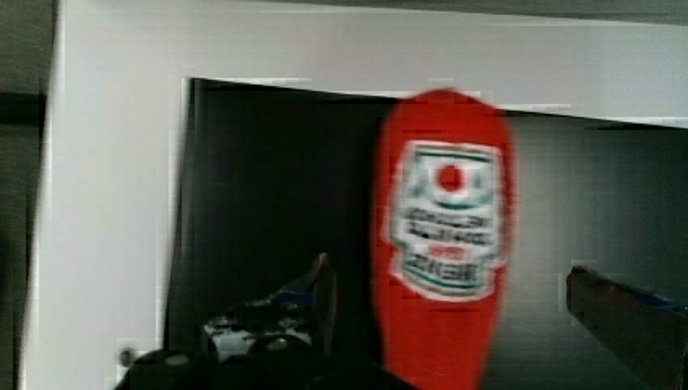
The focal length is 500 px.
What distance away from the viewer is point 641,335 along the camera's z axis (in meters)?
0.131

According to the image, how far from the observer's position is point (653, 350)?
4.95 inches

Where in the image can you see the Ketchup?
(442, 226)

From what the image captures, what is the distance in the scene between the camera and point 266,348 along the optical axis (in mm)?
101

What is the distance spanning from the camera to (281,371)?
93mm
